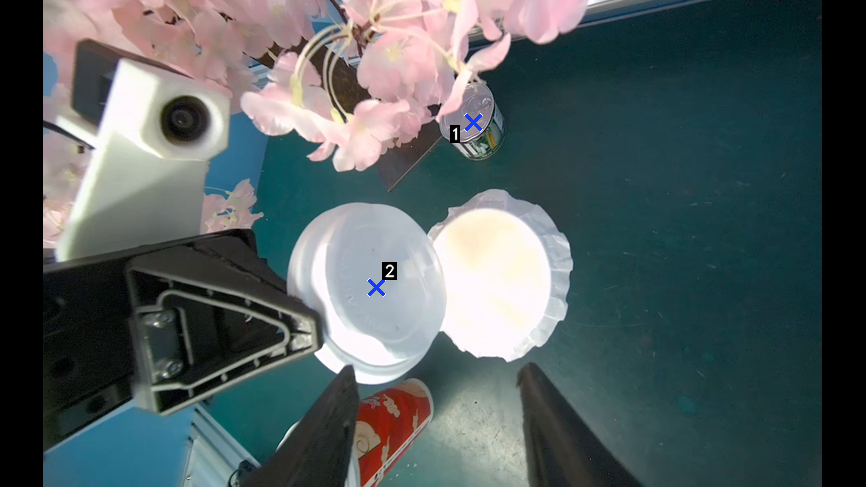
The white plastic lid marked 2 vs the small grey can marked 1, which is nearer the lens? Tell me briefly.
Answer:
The white plastic lid, it seems.
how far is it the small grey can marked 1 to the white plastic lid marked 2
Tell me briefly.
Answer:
About 28.0 cm apart.
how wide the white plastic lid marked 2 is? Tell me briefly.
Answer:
Just about 6.6 cm.
